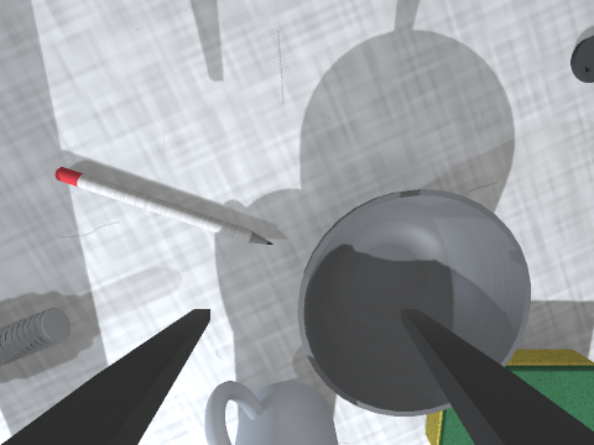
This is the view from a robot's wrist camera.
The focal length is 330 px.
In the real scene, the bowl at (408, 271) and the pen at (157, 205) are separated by 0.160m, point to point.
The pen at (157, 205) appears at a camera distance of 0.195m.
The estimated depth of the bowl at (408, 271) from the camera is 0.211m.
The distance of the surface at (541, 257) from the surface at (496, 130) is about 0.093m.
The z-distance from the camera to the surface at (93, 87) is 0.191m.
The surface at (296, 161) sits 0.202m from the camera.
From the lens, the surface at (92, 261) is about 0.206m away.
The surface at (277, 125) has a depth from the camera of 0.198m.
